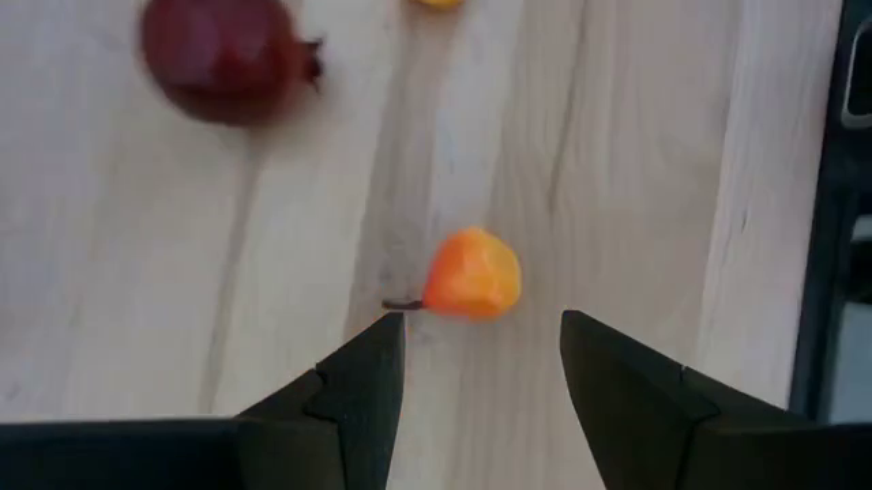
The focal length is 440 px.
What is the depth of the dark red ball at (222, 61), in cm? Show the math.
Physical span ≈ 4.6 cm
Edge pixels: (145, 61), (307, 61)
Span in pixels = 307 − 145 = 162 px
Distance = focal length × physical span ÷ span in pixels = 440 × 4.6 ÷ 162 = 12.5 cm
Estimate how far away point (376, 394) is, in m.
0.08
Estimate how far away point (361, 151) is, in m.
0.17
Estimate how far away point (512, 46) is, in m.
0.17
